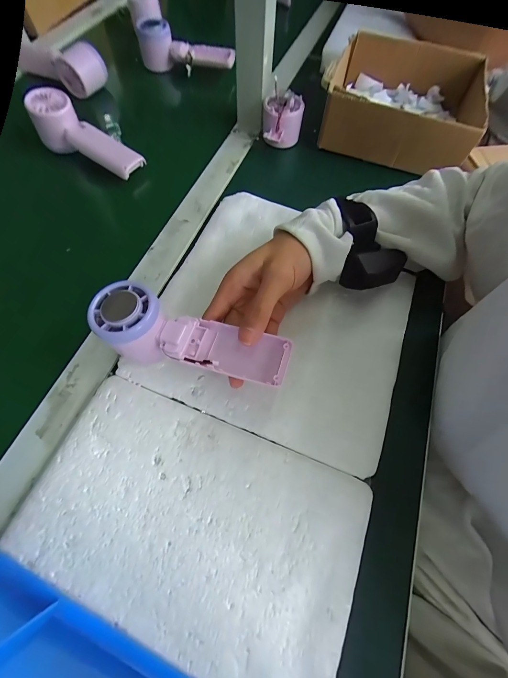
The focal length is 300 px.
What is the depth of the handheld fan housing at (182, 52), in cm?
50.5
